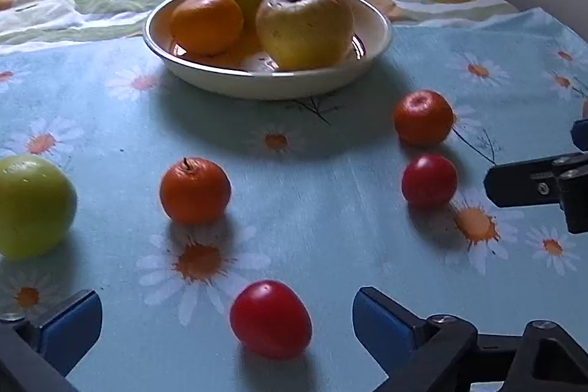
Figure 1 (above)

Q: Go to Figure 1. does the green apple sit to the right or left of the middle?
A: Left
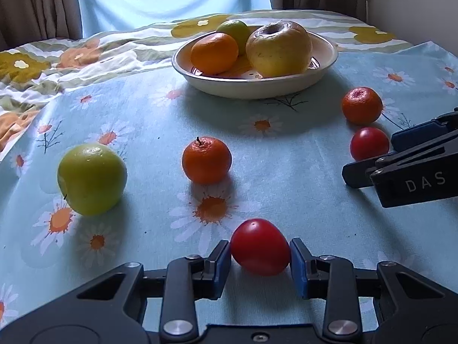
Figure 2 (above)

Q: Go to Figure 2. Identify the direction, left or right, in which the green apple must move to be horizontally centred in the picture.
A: Right
